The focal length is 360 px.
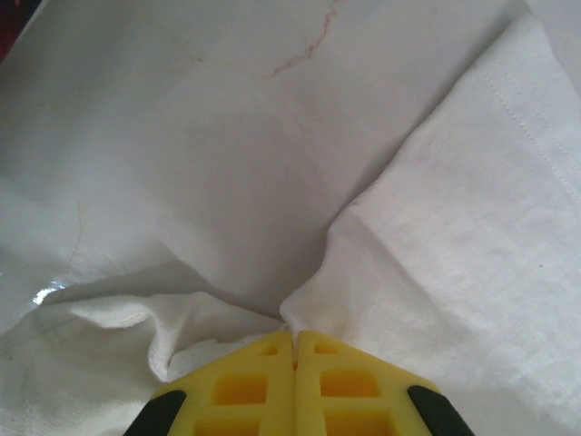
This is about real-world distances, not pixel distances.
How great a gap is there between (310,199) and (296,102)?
0.102ft

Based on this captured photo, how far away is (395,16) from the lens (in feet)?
0.363

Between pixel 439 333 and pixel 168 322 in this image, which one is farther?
pixel 439 333

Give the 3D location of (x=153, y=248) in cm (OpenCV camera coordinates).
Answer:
(-4.4, 1.0, 11.3)

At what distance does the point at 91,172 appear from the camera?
0.106m

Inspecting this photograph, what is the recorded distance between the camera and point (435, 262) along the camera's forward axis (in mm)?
126

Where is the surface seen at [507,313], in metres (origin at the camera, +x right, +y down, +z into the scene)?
(0.085, 0.038, 0.138)

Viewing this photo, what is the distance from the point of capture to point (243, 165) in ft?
0.369

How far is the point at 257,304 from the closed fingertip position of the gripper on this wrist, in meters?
0.032

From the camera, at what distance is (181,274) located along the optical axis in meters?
0.116

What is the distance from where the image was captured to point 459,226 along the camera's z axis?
0.128 m

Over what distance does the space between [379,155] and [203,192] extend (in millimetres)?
58

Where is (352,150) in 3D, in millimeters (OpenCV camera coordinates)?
(20, -22, 117)

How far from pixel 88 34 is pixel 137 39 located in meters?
0.013

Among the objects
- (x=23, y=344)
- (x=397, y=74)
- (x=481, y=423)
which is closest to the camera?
(x=23, y=344)

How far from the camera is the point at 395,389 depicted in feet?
0.208

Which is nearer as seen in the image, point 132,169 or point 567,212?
point 132,169

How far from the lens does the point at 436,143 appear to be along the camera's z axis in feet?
0.396

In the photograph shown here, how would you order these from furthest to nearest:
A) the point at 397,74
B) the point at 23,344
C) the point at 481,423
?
the point at 481,423
the point at 397,74
the point at 23,344

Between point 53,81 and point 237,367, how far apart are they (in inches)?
3.67

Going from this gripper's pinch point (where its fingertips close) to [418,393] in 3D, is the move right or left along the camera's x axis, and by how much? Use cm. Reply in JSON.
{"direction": "right", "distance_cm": 2.1}

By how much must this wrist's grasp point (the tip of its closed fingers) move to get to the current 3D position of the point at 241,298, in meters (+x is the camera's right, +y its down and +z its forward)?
(-0.018, -0.007, 0.027)

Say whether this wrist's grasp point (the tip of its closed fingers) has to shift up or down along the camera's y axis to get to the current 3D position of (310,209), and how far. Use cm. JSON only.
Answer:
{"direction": "up", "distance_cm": 3.8}

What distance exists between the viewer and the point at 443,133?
4.74 inches

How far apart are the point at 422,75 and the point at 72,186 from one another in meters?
0.115

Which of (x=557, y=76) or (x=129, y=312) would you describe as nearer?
(x=129, y=312)

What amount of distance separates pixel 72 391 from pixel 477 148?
0.141 m
